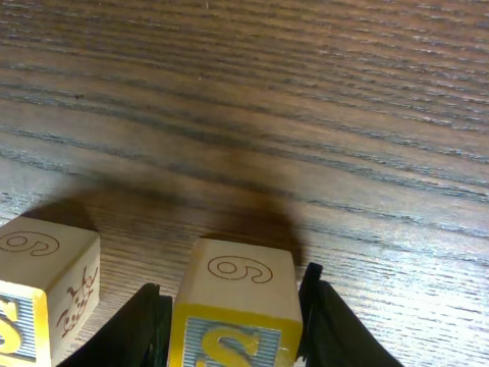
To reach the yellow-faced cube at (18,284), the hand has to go left.
